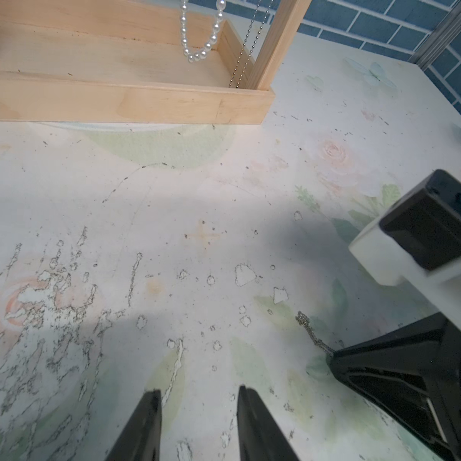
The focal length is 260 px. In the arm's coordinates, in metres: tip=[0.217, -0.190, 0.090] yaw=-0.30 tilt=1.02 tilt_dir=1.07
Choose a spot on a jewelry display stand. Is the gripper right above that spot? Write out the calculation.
Jewelry display stand: at (39, 60)
Going straight down, the gripper lands at: (160, 398)
Offset right in the image ≈ -0.143 m
Offset up in the image ≈ 0.281 m
Image right, in the arm's axes = (cos(yaw), sin(yaw)) = (cos(-0.30), sin(-0.30)) = (0.955, -0.296)
Image up, in the arm's axes = (-sin(yaw), cos(yaw)) = (0.296, 0.955)
Move = offset right · image right + offset up · image up = -0.143 · (0.955, -0.296) + 0.281 · (0.296, 0.955) = (-0.053, 0.311) m
New position = tip + move = (0.217, -0.190) + (-0.053, 0.311) = (0.164, 0.121) m
Distance to move = √((-0.053)² + 0.311²) = 0.315 m
Lined up (within 0.02 m)? 0.315 ≥ 0.02, so no
